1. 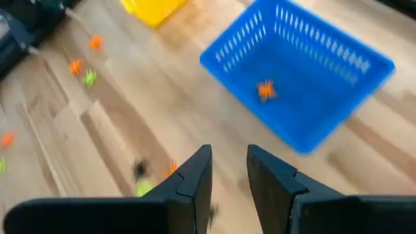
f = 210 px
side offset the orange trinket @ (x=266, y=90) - Right: 0.055 m
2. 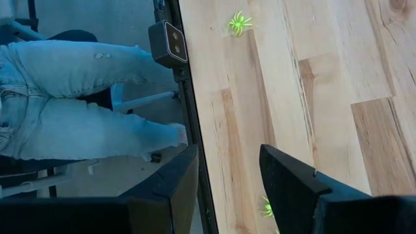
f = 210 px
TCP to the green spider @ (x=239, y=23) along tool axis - 0.209 m
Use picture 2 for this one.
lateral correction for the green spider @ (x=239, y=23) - Right
